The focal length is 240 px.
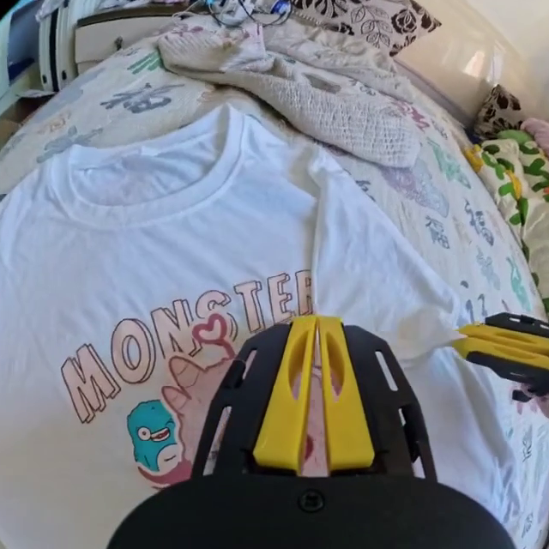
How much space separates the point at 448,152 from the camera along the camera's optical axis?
508mm

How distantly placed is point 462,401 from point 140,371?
1.029 feet

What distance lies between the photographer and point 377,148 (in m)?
0.311

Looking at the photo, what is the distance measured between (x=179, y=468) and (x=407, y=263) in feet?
0.866

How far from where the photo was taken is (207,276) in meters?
0.179

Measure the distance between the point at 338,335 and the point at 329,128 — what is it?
0.302 meters

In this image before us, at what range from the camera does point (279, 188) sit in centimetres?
23.4

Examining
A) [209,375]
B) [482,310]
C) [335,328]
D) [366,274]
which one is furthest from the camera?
[482,310]

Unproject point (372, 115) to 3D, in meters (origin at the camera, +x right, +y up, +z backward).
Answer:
(0.132, 0.242, -0.298)

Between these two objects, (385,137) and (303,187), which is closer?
(303,187)

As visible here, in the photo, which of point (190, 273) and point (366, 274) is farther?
point (366, 274)

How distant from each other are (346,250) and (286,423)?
182mm

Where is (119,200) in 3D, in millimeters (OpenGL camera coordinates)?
(-134, 66, -184)

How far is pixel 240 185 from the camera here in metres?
0.219

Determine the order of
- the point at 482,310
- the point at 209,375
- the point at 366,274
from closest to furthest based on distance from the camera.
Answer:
the point at 209,375
the point at 366,274
the point at 482,310

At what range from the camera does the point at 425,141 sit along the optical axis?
0.470 m

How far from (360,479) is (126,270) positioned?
18.4cm

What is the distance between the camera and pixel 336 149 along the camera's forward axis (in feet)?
1.045

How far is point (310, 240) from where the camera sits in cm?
22.1

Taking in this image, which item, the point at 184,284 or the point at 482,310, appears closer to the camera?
the point at 184,284

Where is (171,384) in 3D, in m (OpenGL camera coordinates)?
(-0.069, -0.068, -0.140)

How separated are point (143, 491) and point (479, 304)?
17.50 inches

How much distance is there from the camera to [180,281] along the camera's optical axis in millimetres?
171
